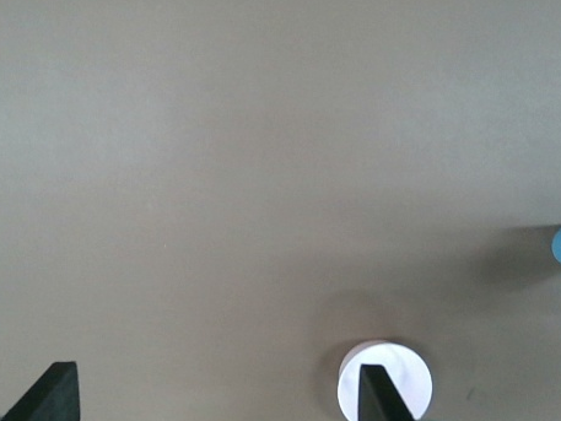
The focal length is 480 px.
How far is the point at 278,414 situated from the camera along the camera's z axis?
637 millimetres

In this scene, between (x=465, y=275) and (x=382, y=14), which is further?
(x=465, y=275)

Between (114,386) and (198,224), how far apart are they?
0.243 metres

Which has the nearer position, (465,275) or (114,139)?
(114,139)

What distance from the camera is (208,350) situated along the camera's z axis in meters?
0.618

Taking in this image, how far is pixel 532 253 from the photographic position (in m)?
0.646

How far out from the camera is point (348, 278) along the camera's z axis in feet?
2.053

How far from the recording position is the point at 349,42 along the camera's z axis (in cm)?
59.3

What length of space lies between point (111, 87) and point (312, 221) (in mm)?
301

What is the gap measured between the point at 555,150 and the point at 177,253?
50.3cm

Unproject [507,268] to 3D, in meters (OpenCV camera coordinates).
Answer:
(0.298, 0.076, 0.645)

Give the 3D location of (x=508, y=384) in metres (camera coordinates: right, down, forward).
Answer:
(0.309, 0.237, 0.664)

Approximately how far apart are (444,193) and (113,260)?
433 mm

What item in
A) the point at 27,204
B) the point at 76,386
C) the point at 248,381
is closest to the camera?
the point at 76,386

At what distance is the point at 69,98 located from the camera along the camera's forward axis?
567 mm

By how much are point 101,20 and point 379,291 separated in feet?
1.601

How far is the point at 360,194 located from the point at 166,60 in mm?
293

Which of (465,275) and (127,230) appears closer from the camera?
(127,230)

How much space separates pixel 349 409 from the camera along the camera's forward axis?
619 mm

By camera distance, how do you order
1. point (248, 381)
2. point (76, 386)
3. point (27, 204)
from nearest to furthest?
point (76, 386) < point (27, 204) < point (248, 381)

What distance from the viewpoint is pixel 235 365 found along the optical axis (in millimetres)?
624

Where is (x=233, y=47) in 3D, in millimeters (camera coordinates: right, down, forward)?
(-58, -200, 580)

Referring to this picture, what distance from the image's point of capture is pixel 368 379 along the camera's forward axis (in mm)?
142
